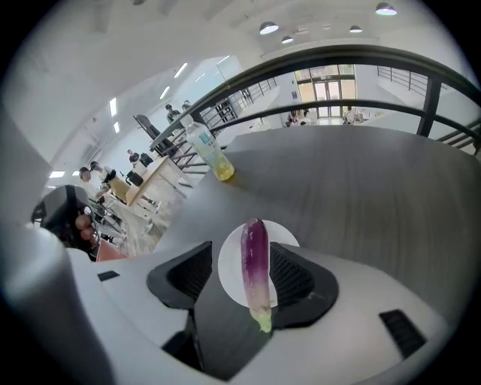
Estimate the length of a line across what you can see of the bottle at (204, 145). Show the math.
Physical size ≈ 20.6 cm
Edges: (187, 119), (227, 180)
Size in pixels = sqrt((227 - 187)^2 + (180 - 119)^2) = 73 px
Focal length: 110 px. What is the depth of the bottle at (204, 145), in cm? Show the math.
Distance from the camera = focal length * physical size / size in pixels = 110 * 20.6 / 73 = 31.0 cm
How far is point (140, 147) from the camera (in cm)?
441.6
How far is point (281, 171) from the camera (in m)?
0.280
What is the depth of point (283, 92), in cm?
474.2
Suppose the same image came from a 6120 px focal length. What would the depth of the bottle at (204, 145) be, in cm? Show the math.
Distance from the camera = focal length * physical size / size in pixels = 6120 * 20.6 / 73 = 1727.0 cm
